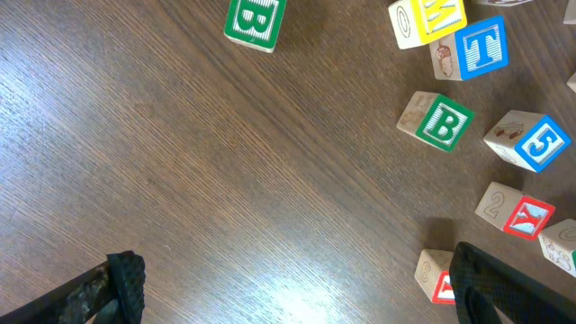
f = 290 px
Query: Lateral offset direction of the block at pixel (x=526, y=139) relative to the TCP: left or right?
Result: right
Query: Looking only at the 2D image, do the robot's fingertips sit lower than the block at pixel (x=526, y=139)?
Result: yes
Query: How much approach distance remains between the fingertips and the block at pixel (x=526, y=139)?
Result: 0.114 meters
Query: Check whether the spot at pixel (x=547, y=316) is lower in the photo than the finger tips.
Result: yes
